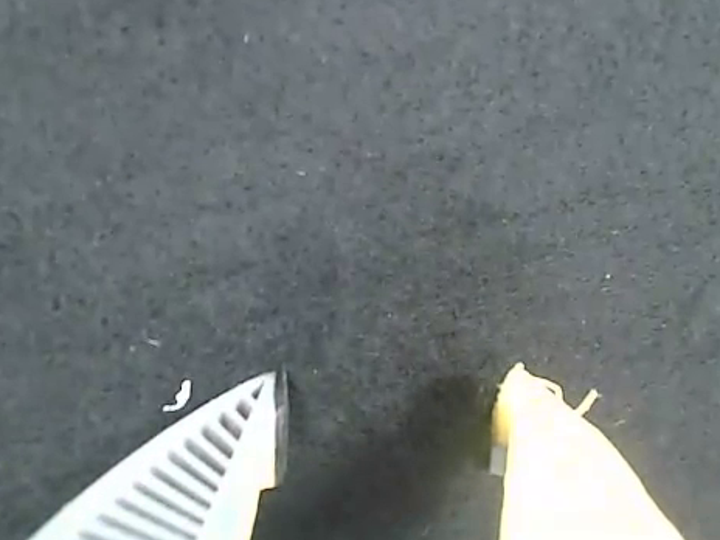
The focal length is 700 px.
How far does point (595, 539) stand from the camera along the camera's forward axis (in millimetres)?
81

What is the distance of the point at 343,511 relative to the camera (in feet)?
0.415

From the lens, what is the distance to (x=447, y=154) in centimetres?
11.4

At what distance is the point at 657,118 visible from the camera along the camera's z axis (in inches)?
5.03

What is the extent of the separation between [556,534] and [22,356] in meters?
0.075

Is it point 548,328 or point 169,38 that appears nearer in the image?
point 169,38

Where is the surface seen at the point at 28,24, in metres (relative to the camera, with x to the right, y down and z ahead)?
(-0.043, -0.032, 0.089)

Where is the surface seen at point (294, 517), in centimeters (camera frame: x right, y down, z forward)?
(-1.1, 4.2, 12.2)

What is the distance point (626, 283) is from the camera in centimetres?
13.5

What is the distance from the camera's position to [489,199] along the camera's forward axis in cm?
12.1

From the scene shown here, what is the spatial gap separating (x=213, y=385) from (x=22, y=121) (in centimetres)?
4.7

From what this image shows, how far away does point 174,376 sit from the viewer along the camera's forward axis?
10.7 centimetres

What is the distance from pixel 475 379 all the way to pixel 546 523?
0.046 metres

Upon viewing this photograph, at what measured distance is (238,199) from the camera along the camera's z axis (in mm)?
105

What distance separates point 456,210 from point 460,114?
0.016 meters

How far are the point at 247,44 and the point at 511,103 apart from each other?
0.145 ft

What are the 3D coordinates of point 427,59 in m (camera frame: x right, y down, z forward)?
(0.011, -0.033, 0.109)

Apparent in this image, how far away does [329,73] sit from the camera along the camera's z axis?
0.342 ft

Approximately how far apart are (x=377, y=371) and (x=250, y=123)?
4.7 cm

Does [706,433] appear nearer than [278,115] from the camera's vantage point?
No
